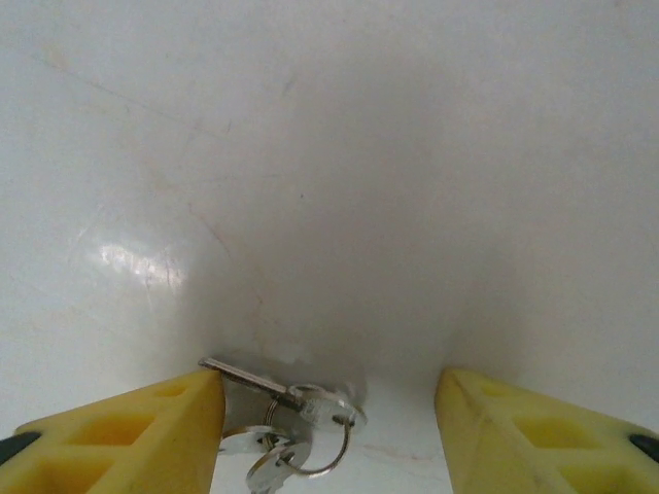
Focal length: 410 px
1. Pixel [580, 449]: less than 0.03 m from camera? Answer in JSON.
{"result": false}
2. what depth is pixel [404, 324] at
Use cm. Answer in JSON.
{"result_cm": 8.7}
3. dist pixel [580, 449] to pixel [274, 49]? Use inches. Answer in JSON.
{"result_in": 3.3}
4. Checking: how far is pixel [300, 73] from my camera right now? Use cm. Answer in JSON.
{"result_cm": 7.4}
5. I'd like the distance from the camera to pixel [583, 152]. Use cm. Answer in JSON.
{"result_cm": 7.4}
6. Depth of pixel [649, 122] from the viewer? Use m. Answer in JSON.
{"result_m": 0.072}
